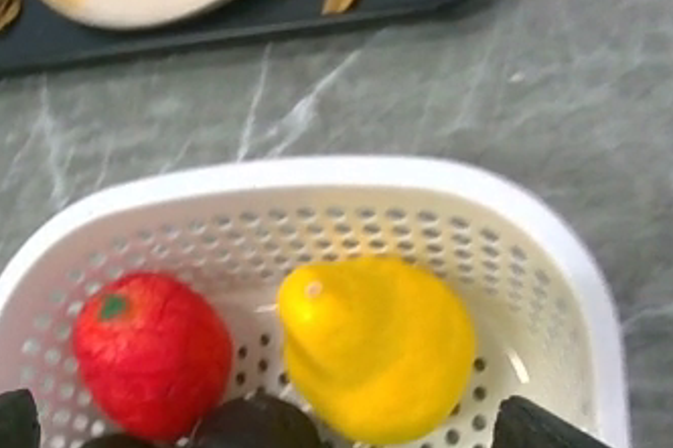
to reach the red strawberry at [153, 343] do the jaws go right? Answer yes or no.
No

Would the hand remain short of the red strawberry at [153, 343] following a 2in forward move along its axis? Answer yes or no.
Yes

